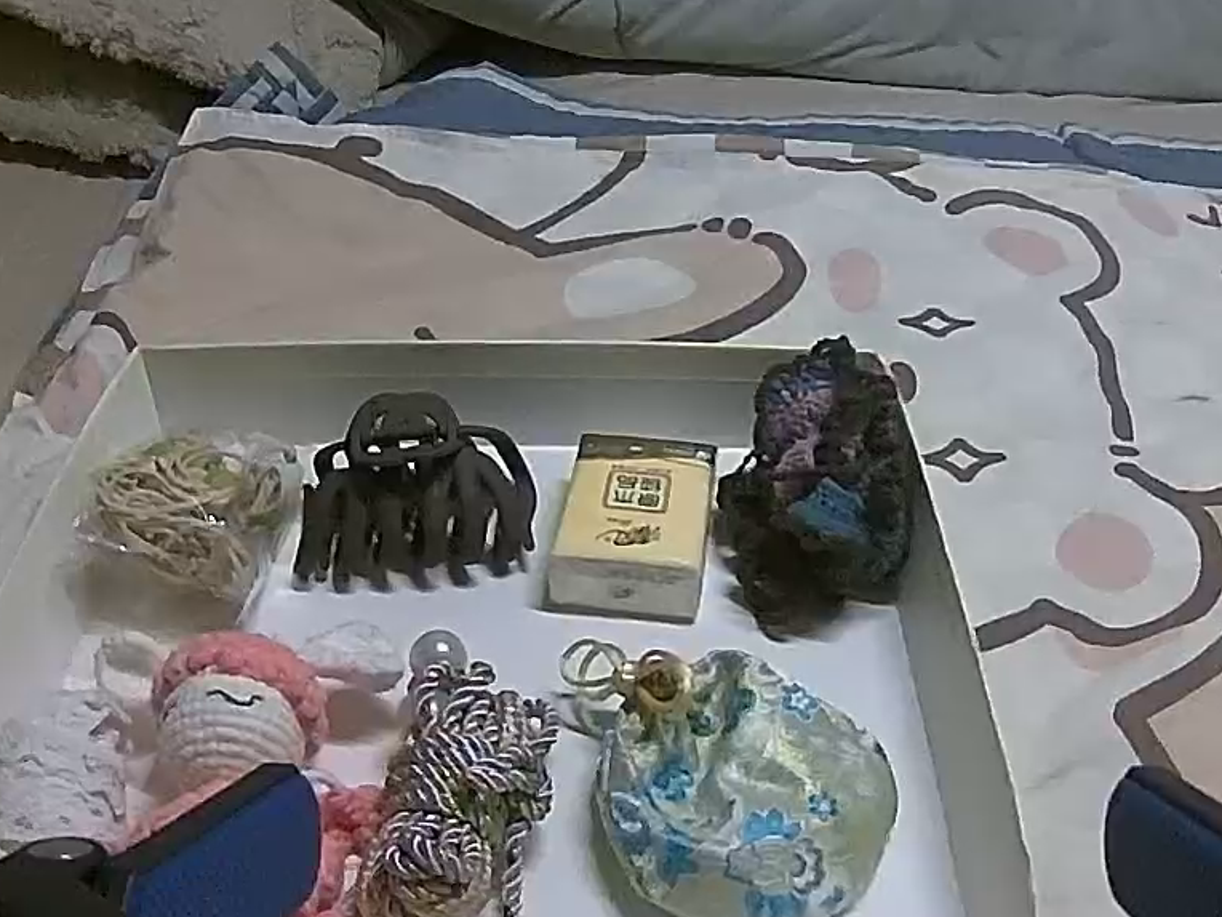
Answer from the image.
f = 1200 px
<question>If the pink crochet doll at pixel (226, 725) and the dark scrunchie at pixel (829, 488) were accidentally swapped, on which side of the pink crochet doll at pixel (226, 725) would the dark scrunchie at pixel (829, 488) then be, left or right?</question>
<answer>left</answer>
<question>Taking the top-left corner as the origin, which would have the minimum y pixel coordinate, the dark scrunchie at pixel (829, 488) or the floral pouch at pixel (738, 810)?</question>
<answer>the dark scrunchie</answer>
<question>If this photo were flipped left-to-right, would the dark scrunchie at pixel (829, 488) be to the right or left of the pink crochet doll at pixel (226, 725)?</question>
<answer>left</answer>
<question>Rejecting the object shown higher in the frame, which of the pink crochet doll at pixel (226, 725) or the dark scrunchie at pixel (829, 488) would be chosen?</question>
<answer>the pink crochet doll</answer>
